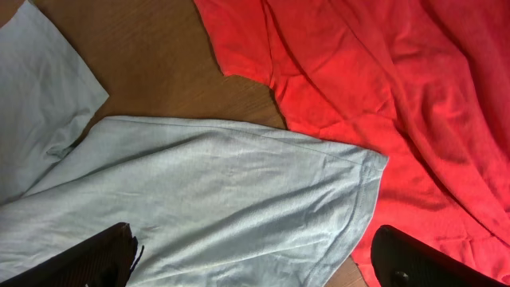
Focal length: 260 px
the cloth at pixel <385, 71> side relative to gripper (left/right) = right
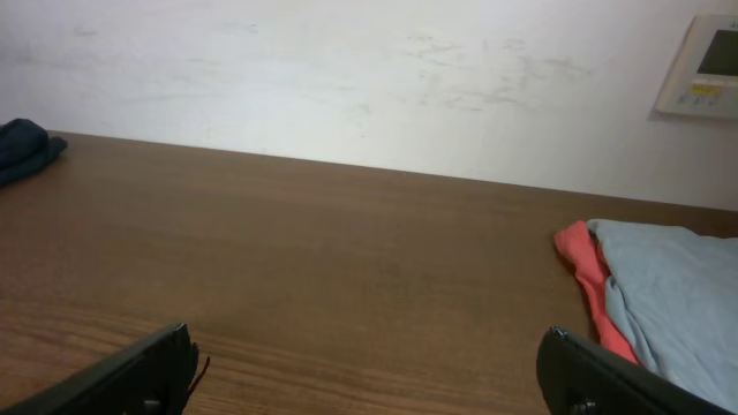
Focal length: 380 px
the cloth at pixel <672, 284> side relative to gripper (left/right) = right
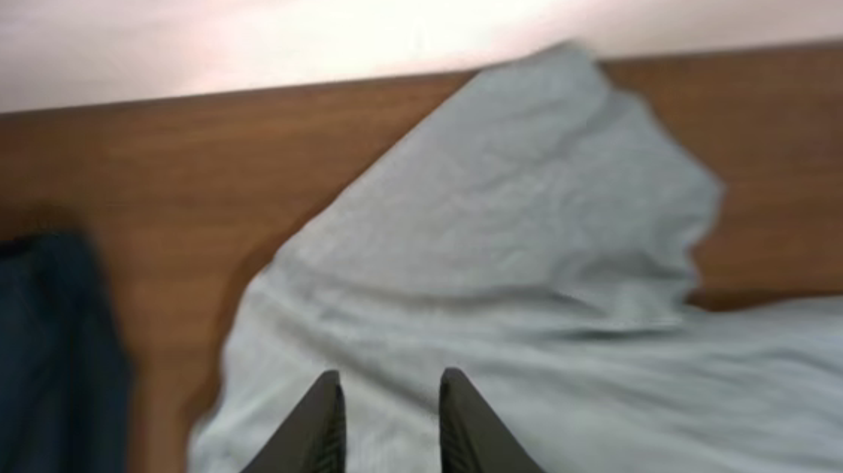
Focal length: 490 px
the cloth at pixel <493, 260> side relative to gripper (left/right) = right
